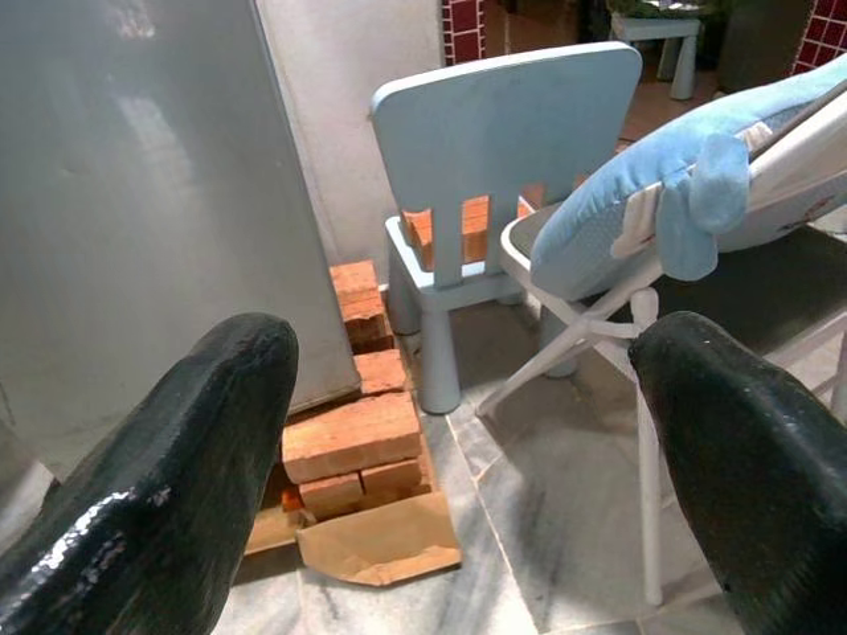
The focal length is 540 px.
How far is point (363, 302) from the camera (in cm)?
100.8
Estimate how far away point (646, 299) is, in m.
0.52
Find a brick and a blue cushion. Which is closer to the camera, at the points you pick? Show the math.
Brick: at (365, 433), depth ~ 79.7 cm
Blue cushion: at (575, 265), depth ~ 54.3 cm
Depths: 54.3 < 79.7
Closer: blue cushion
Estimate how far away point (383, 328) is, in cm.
101.6
